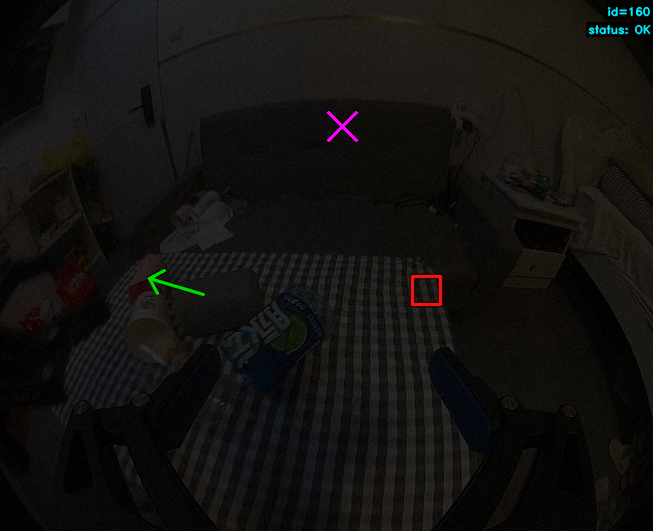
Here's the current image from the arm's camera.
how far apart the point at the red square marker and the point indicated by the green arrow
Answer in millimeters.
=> 397 millimetres
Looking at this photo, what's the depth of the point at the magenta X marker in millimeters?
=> Somewhere near 895 millimetres.
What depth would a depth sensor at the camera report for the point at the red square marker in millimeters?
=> I'd say 339 millimetres.
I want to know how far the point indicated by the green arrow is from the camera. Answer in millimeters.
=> Close to 294 millimetres.
